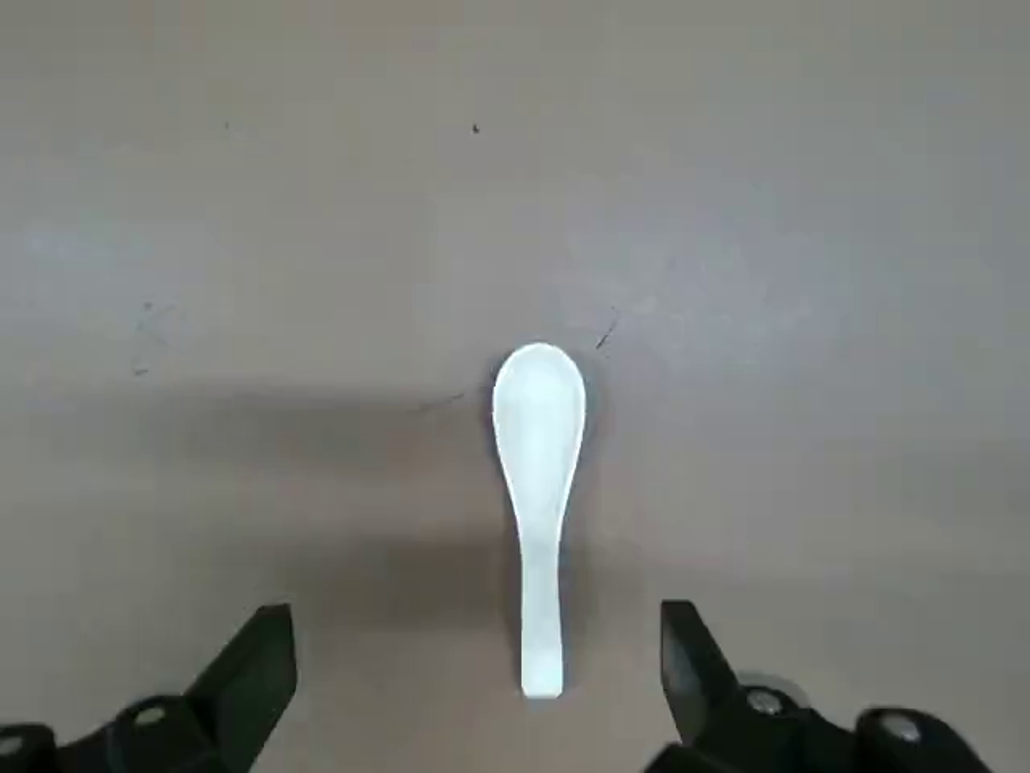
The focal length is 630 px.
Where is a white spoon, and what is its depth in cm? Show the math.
Position in the image: (538, 390)
Endpoints: (539, 343), (539, 696)
Size in pixels = 696 - 343 = 353 px
Real size ~ 14.0 cm
Distance = focal length * real size / size in pixels = 630 * 14.0 / 353 = 25.0 cm
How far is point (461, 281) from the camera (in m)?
0.252
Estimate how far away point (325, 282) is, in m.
0.252
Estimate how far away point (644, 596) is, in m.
0.257
